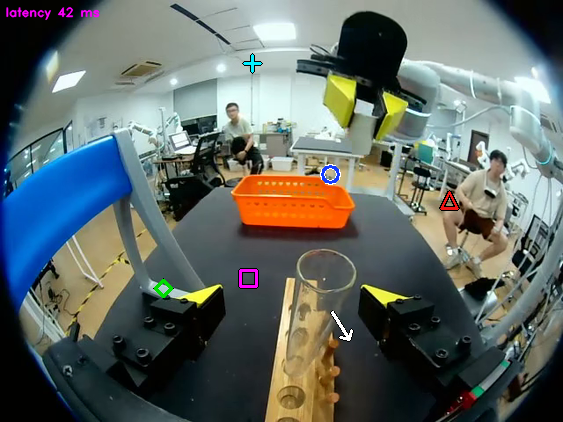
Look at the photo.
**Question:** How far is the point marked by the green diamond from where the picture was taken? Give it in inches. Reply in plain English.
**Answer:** The camera sees the point marked by the green diamond at a depth of 10.0 in.

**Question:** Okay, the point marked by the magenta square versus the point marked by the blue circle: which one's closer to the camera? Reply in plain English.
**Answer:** In the comparison between the point marked by the magenta square and the point marked by the blue circle, the closer to the camera is the point marked by the magenta square.

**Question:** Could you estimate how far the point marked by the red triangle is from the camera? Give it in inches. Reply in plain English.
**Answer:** From the viewpoint of this photo, the point marked by the red triangle is 110.6 in away.

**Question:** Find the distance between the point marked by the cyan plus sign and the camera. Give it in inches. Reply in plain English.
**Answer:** The distance between the lens and the point marked by the cyan plus sign is 125.2 in.

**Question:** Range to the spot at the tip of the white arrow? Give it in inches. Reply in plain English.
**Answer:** The spot at the tip of the white arrow appears at a camera distance of 8.4 in.

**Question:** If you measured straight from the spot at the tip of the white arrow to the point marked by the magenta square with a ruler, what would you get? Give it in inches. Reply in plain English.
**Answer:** distance from the spot at the tip of the white arrow to the point marked by the magenta square is roughly 7.9 in

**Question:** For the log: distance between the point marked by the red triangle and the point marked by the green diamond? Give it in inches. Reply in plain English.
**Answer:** A string stretched from the point marked by the red triangle to the point marked by the green diamond would measure 171.8 in.

